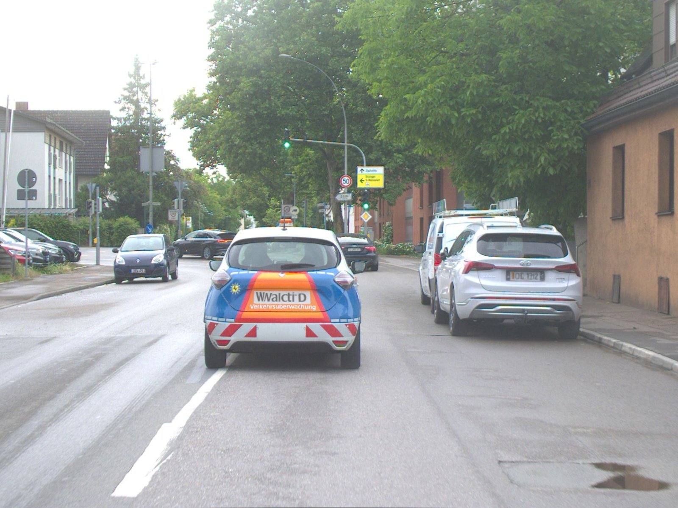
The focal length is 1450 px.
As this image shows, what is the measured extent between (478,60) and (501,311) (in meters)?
16.1

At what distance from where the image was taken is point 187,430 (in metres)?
11.0

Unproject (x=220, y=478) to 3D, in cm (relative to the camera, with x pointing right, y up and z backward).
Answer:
(-72, -136, -885)

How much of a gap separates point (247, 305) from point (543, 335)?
820 cm

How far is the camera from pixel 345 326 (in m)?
15.0

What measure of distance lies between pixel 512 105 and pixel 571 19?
253cm

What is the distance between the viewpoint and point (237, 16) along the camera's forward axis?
74688 millimetres

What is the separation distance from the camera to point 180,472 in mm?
9089

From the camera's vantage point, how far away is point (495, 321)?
2169cm

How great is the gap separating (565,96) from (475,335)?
12.5 metres

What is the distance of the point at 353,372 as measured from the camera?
15.3 m

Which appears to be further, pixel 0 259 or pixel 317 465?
pixel 0 259

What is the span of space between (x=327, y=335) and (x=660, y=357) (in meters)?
5.05

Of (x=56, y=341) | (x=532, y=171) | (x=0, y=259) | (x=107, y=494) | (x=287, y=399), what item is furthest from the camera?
(x=0, y=259)

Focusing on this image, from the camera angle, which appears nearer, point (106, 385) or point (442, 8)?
point (106, 385)

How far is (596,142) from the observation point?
30801 millimetres

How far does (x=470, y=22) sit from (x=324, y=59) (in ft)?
128

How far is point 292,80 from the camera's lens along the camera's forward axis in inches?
2814

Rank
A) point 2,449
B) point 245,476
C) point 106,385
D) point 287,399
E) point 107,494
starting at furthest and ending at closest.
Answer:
1. point 106,385
2. point 287,399
3. point 2,449
4. point 245,476
5. point 107,494

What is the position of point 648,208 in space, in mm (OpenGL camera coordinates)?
(5903, 863, -27836)

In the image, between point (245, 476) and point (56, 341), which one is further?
point (56, 341)

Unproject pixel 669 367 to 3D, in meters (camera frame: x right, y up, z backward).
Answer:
(3.94, -1.35, -17.41)

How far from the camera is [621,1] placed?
3416 centimetres
